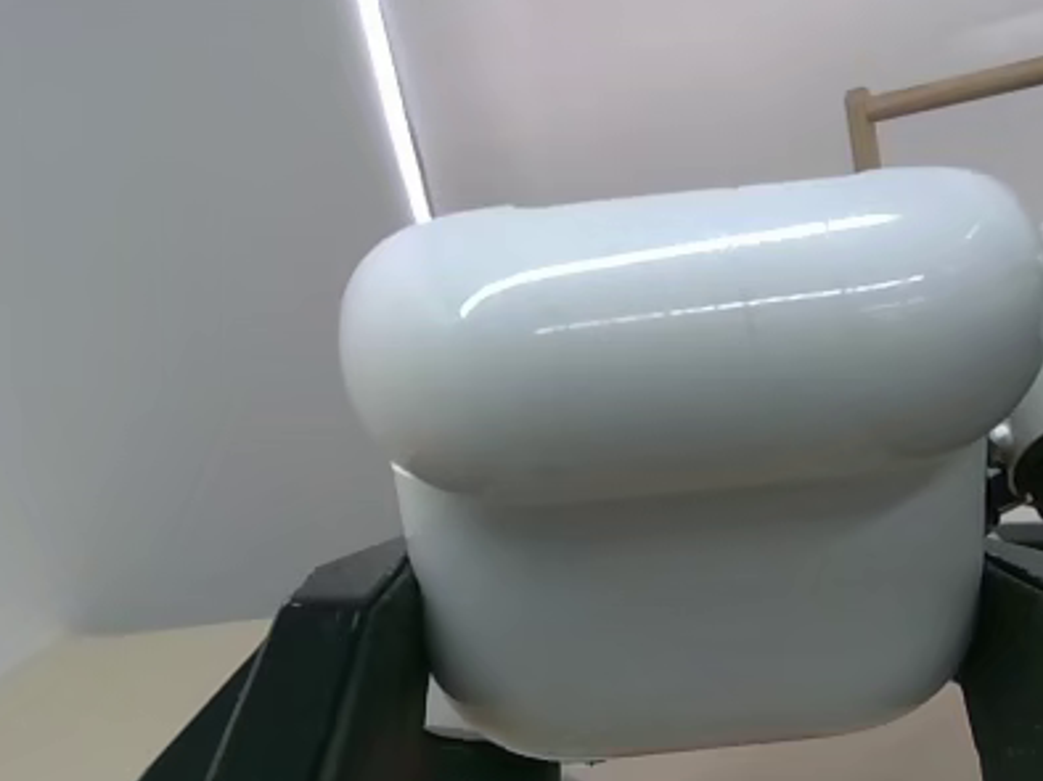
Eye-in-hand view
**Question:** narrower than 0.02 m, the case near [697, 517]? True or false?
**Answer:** false

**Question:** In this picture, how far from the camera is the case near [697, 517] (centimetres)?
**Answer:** I'd estimate 8.4 cm.

